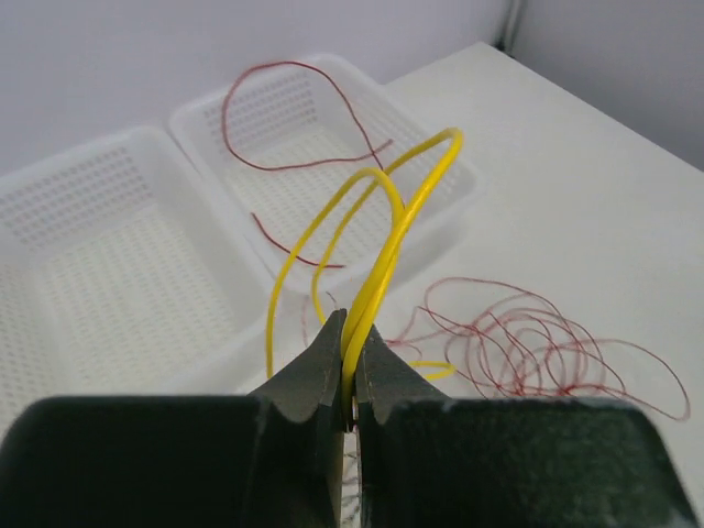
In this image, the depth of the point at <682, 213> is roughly 56.7 cm.
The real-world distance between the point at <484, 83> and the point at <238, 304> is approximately 59.0 cm.
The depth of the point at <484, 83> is 75.3 cm.
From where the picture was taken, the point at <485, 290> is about 51.9 cm away.
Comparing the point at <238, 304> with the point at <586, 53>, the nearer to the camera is the point at <238, 304>.
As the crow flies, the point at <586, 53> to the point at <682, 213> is 34.8 cm.
